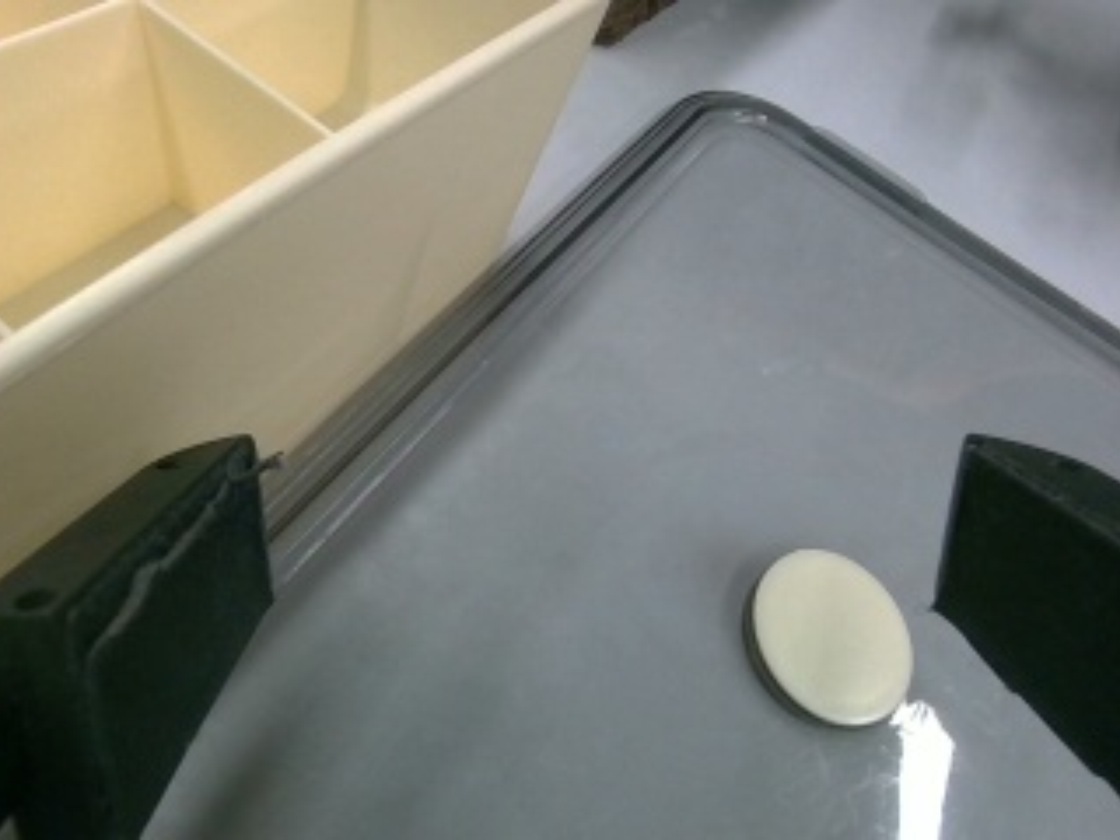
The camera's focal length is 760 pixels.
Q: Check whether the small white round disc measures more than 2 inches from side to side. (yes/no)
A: no
